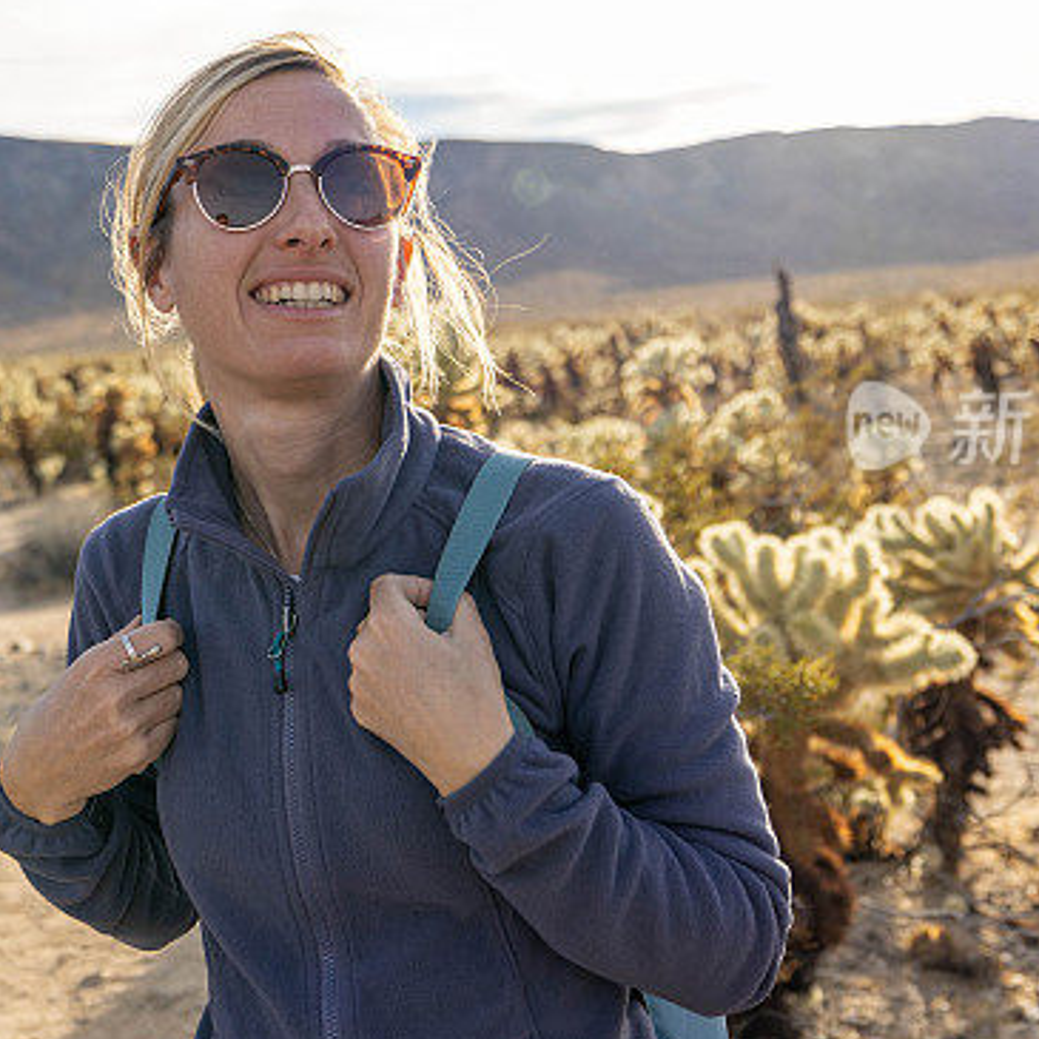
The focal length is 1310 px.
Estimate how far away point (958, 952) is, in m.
5.305
